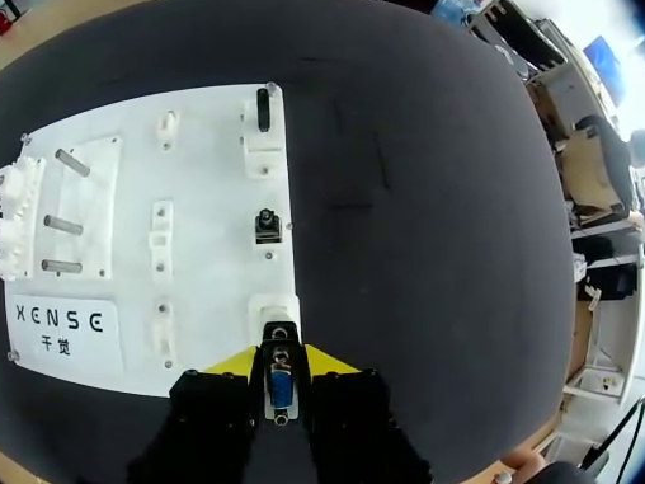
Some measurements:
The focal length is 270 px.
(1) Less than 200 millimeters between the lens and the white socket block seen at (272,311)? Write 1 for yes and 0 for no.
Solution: 1
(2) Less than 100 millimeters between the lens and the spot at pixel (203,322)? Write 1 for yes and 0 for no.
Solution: 0
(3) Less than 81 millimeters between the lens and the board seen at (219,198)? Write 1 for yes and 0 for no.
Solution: 0
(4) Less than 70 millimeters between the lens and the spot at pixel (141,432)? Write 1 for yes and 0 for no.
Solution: 0
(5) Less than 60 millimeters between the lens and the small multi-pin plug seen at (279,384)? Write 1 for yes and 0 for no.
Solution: 0
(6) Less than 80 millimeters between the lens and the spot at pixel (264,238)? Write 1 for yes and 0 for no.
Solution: 0
